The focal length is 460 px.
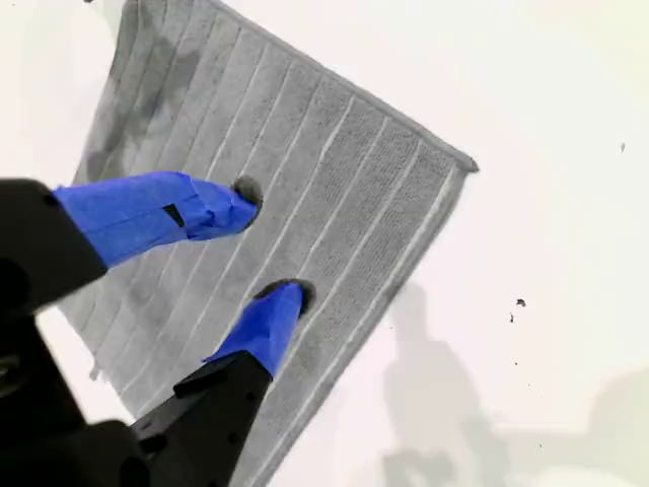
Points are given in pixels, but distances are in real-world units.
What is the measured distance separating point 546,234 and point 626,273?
0.113ft

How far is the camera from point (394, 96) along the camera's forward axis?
247mm

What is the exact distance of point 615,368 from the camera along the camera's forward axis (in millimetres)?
193

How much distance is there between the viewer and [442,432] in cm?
22.8

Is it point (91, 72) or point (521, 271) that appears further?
point (91, 72)

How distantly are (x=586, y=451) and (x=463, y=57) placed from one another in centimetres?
19.1

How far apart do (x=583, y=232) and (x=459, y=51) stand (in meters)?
0.107

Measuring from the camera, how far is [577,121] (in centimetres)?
20.4

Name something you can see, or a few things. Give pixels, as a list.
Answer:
- towel (335, 172)

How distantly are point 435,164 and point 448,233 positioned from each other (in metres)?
0.035

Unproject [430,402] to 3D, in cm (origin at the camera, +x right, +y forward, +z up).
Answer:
(5.2, 23.2, -8.0)

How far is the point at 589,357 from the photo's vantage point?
0.198 metres

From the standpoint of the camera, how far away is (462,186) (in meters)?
0.224

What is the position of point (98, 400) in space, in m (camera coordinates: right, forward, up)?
(-0.181, 0.363, -0.124)

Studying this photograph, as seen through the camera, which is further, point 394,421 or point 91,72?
point 91,72

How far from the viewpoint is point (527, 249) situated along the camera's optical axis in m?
0.212

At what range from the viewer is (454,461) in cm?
22.5
